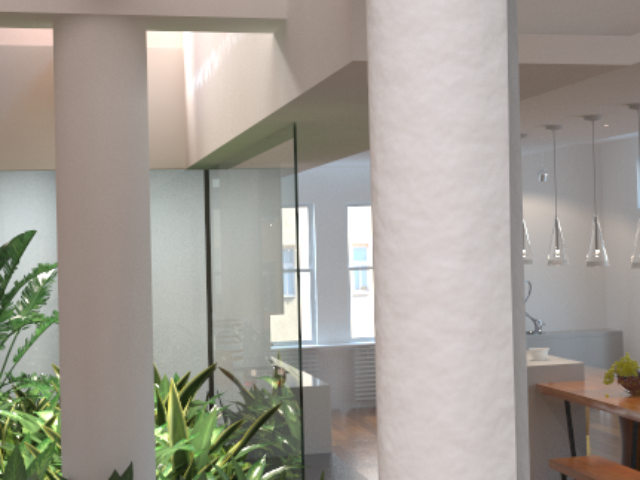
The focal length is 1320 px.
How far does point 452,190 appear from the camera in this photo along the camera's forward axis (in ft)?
2.83

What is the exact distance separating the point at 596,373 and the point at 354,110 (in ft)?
16.6

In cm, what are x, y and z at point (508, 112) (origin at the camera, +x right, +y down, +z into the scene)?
(14, -9, 94)

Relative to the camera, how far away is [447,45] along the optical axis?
34.0 inches

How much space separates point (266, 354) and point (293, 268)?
3.17 ft

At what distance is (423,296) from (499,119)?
13cm

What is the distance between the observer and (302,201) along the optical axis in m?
13.9

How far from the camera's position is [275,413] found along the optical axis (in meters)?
6.42

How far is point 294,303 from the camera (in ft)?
19.0

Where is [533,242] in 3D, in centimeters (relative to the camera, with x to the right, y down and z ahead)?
(225, 3, 1377)

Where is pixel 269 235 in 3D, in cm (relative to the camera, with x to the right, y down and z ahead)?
(-24, -2, 647)

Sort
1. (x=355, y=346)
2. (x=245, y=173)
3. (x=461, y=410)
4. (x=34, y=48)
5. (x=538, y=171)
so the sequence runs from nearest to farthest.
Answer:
(x=461, y=410)
(x=245, y=173)
(x=34, y=48)
(x=538, y=171)
(x=355, y=346)

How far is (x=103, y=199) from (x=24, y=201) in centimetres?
438

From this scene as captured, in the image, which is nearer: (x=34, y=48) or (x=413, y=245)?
(x=413, y=245)

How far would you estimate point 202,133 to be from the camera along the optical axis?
798 cm

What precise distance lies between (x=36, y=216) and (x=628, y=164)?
6.55 metres

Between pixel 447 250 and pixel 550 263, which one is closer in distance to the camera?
pixel 447 250

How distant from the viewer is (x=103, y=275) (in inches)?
189

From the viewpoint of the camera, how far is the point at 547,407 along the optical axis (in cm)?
923

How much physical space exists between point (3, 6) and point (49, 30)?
4416mm

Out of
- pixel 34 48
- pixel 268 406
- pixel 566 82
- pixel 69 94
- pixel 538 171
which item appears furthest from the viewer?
pixel 538 171

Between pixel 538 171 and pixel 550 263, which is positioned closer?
pixel 550 263

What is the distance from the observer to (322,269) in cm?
1390
